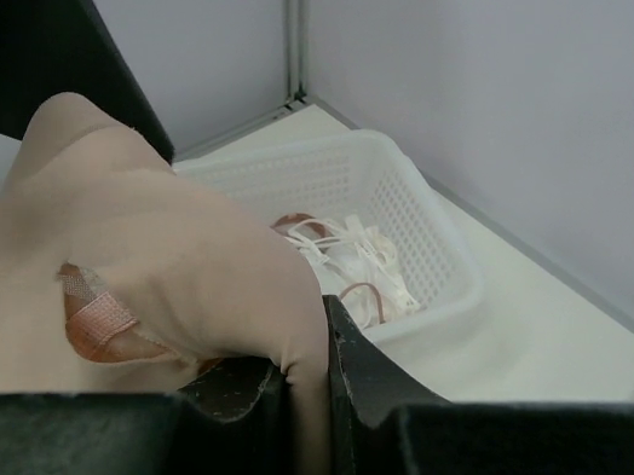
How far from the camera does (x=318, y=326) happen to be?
0.09m

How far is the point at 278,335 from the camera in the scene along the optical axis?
0.284 ft

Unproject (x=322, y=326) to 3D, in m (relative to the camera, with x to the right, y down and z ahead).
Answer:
(0.001, 0.018, 0.095)

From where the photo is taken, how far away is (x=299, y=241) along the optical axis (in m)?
0.52

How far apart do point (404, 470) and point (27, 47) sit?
156mm

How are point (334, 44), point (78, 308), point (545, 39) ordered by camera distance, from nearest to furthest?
point (78, 308) → point (545, 39) → point (334, 44)

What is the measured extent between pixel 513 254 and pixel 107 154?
22.38 inches

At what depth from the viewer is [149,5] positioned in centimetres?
59.2

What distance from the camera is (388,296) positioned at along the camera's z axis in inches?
20.22

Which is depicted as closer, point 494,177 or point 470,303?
point 470,303

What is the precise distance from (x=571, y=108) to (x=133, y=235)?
51.7cm

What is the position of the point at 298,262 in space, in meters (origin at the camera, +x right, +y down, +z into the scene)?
(-0.004, 0.005, 0.102)

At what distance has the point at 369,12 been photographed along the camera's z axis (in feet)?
2.09

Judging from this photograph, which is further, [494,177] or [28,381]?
[494,177]

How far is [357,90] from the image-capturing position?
732mm

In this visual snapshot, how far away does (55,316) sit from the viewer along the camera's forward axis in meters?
0.09

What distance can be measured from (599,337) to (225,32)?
0.63 meters

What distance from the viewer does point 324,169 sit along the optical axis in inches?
22.85

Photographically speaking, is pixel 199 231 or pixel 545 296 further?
pixel 545 296

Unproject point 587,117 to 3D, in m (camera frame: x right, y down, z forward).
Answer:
(0.277, -0.123, 0.480)

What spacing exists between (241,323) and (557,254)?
0.60 metres

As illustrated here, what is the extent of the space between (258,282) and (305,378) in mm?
20

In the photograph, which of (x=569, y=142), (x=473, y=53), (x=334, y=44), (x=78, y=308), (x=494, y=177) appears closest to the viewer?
(x=78, y=308)
